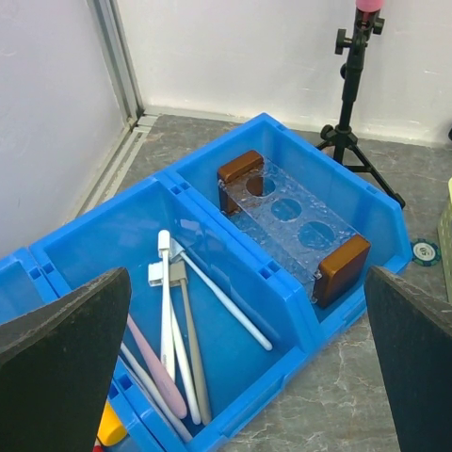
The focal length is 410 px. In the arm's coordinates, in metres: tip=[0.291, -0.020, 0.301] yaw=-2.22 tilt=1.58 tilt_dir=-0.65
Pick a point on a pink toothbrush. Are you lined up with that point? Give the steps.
Pink toothbrush: pixel (167, 386)
Spot straight below the gripper: (249, 449)
Error right in the image ≈ -0.078 m
Error up in the image ≈ 0.051 m
Image right, in the arm's axes = (cos(yaw), sin(yaw)) = (cos(-2.22), sin(-2.22)) = (-0.605, -0.797)
Image up, in the arm's axes = (-sin(yaw), cos(yaw)) = (0.797, -0.605)
Move = error right × image right + error up × image up = -0.078 × (-0.605, -0.797) + 0.051 × (0.797, -0.605) = (0.088, 0.031) m
New position = tip + move = (0.291, -0.020) + (0.088, 0.031) = (0.379, 0.011) m
Length of the move = √(0.088² + 0.031²) = 0.093 m
Lined up (within 0.02 m)? 0.093 ≥ 0.02, so no
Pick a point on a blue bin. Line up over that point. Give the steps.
Blue bin: pixel (8, 289)
Spot straight below the gripper: (249, 449)
Error right in the image ≈ -0.225 m
Error up in the image ≈ 0.119 m
Image right, in the arm's axes = (cos(yaw), sin(yaw)) = (cos(-2.22), sin(-2.22)) = (-0.605, -0.797)
Image up, in the arm's axes = (-sin(yaw), cos(yaw)) = (0.797, -0.605)
Move = error right × image right + error up × image up = -0.225 × (-0.605, -0.797) + 0.119 × (0.797, -0.605) = (0.231, 0.107) m
New position = tip + move = (0.291, -0.020) + (0.231, 0.107) = (0.522, 0.087) m
Length of the move = √(0.231² + 0.107²) = 0.255 m
Lined up before moving (within 0.02 m)? 0.255 ≥ 0.02, so no
